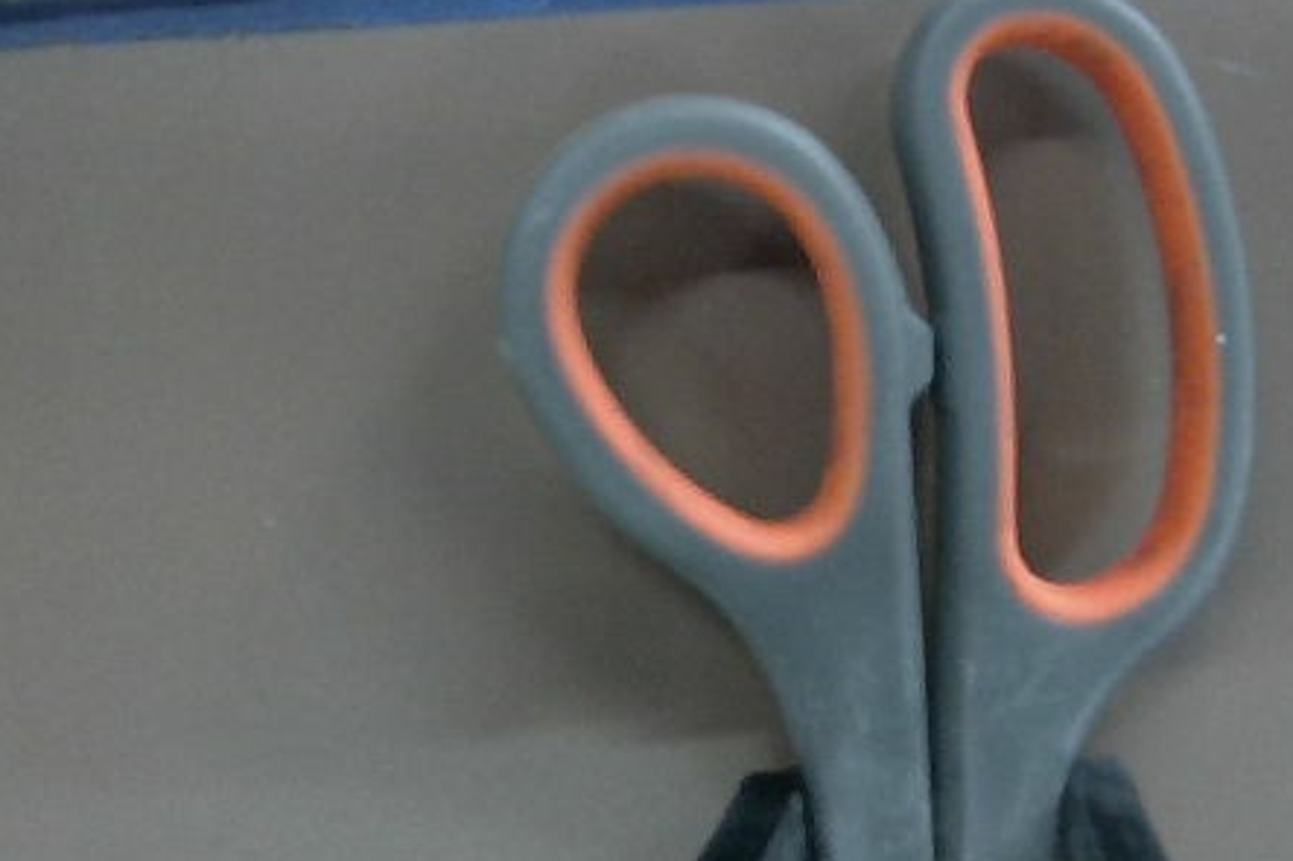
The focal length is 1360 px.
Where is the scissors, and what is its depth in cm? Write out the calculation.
Position in the image: (935, 736)
Endpoints: (731, 619), (1251, 347)
Size in pixels = √((1251 − 731)² + (619 − 347)²) = 587 px
True size ≈ 6.7 cm
Depth = focal length × true size / size in pixels = 1360 × 6.7 / 587 = 15.5 cm
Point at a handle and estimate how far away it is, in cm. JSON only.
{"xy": [1031, 661], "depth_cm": 14.5}
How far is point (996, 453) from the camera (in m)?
0.146
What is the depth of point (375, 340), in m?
0.148
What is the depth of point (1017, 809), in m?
0.146
